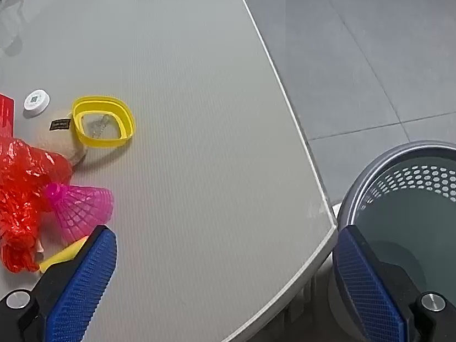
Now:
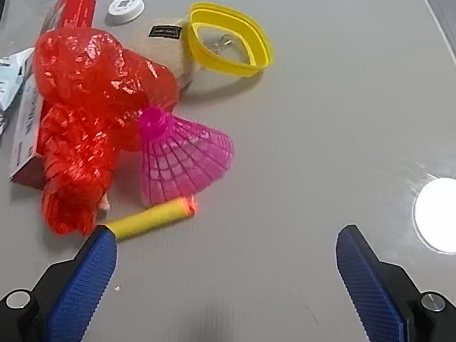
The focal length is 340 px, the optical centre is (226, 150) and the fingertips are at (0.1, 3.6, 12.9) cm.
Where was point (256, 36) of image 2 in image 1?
[124, 113]
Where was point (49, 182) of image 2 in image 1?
[1, 238]
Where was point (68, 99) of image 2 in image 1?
[3, 185]
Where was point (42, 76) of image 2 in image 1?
out of view
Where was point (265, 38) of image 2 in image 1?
[130, 113]
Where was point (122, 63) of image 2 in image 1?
[30, 158]
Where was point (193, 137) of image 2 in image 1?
[83, 197]
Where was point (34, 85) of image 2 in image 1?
out of view
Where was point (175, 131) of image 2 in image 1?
[70, 195]
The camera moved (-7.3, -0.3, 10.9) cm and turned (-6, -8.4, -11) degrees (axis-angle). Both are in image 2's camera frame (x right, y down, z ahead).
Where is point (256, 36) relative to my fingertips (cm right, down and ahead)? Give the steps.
Same point in image 1: (124, 113)
Lens distortion: too large to triangulate
Depth ≈ 27.7 cm
Right of the camera ≈ 2.6 cm
Down from the camera ≈ -9.7 cm
Offset = (right, down, depth) - fingertips = (2.6, -9.7, 27.7) - (0.1, 3.6, 12.9) = (2.5, -13.3, 14.8) cm
Between the fingers? no
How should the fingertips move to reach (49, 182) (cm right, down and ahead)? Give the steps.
Same point in image 1: (1, 238)
Lens distortion: too large to triangulate
Depth ≈ 19.0 cm
Right of the camera ≈ -10.9 cm
Down from the camera ≈ 1.9 cm
Offset = (right, down, depth) - fingertips = (-10.9, 1.9, 19.0) - (0.1, 3.6, 12.9) = (-11.0, -1.7, 6.1) cm
Between the fingers? no
